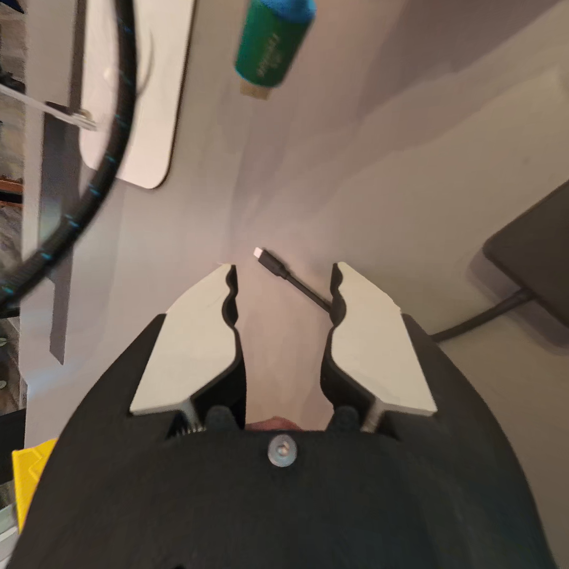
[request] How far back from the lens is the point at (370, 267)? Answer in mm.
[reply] Maybe 156 mm.
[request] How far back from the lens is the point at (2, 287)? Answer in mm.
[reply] Maybe 65 mm.
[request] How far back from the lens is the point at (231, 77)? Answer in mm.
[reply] Maybe 190 mm.
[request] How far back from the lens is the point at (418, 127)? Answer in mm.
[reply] Maybe 137 mm.
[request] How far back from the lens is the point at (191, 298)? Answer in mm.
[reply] Maybe 98 mm.
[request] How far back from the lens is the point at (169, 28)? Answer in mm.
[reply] Maybe 211 mm.
